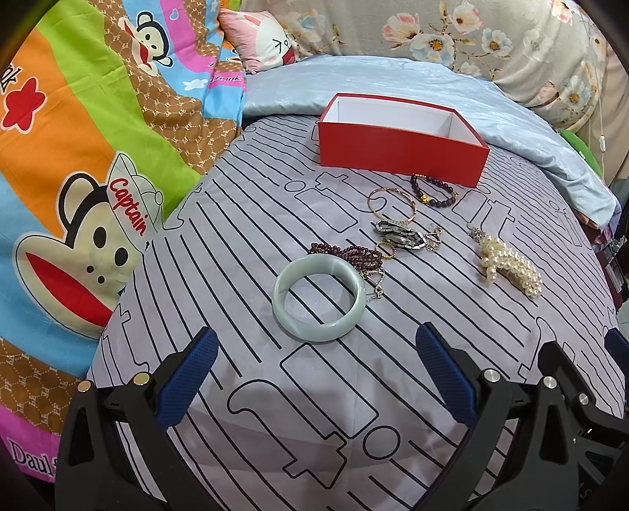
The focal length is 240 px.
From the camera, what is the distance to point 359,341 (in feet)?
0.562

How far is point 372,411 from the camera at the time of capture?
0.447 ft

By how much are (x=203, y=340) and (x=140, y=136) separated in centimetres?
34.0

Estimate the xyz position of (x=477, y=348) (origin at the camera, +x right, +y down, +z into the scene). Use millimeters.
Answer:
(134, 77, 155)

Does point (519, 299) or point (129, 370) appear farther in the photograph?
point (519, 299)

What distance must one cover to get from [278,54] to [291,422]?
1146mm

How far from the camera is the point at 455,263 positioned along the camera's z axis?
8.23 inches

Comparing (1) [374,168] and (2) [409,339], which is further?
(1) [374,168]

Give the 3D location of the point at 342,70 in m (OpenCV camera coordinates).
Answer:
(0.101, -0.669, 0.682)

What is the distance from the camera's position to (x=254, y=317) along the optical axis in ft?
0.617

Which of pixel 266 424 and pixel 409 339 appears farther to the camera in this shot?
pixel 409 339

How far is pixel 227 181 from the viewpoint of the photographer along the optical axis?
304 mm

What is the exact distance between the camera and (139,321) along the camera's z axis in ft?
0.592

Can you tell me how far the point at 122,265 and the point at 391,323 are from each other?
0.963 feet

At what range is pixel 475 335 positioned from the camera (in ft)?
0.533

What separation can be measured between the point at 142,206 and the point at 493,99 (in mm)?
1181

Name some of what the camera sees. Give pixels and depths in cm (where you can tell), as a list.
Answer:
- thin gold bangle [393,203]
- striped grey bed sheet [244,244]: 23.5 cm
- dark bead bracelet [433,191]
- purple bead strand [350,254]
- pale green jade bangle [319,303]
- dark watch [401,236]: 22.3 cm

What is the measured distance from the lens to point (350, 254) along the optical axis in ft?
0.705
